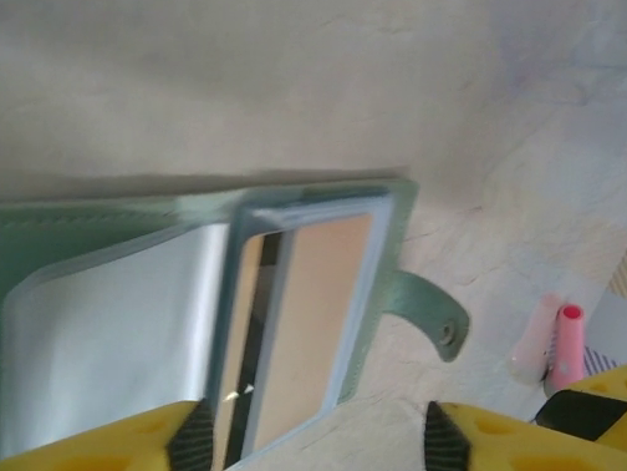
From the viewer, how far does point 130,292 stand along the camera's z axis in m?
0.114

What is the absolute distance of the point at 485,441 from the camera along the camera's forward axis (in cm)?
7.0

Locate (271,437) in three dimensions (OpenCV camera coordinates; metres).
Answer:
(-0.016, 0.076, 0.181)

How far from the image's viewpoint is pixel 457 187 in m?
0.220

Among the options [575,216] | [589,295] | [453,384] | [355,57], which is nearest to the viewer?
[355,57]

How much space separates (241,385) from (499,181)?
16.9cm

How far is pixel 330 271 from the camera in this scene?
164mm

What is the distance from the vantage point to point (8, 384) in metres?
0.106

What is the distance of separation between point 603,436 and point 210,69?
0.518ft

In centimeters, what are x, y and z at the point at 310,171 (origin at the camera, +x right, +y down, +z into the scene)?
(-0.1, -1.9, 14.9)

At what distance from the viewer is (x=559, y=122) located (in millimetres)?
273

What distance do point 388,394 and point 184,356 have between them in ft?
0.536

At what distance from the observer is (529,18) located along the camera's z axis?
0.660ft

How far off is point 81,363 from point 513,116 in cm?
20.7

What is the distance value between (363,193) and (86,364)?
4.05 inches

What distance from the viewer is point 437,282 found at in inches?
9.78

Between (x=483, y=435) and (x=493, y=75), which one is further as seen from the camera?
(x=493, y=75)

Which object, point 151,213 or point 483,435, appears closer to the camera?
point 483,435

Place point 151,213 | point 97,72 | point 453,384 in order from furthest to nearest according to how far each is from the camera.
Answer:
point 453,384, point 151,213, point 97,72

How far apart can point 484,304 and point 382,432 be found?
0.105 meters

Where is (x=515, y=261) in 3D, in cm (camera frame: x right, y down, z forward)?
(13.4, 1.7, 32.2)

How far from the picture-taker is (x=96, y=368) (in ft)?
0.377

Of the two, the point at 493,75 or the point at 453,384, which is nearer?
the point at 493,75
